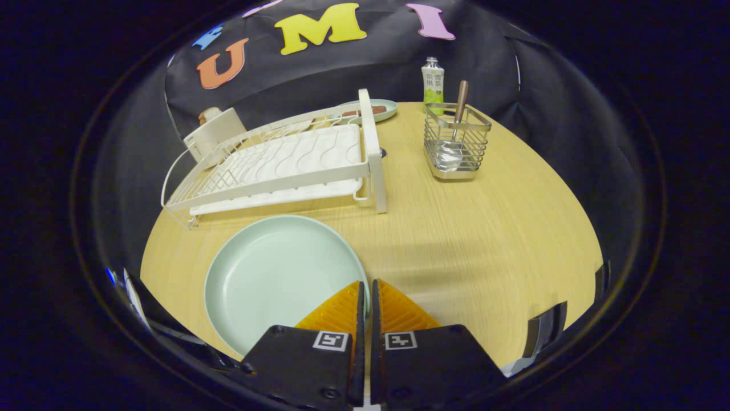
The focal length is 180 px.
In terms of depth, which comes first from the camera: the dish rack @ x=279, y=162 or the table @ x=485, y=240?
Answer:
The table
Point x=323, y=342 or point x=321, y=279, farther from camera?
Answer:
Point x=321, y=279
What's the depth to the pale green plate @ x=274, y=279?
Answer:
16.6 centimeters
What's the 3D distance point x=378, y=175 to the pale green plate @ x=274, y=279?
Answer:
16.6 centimeters
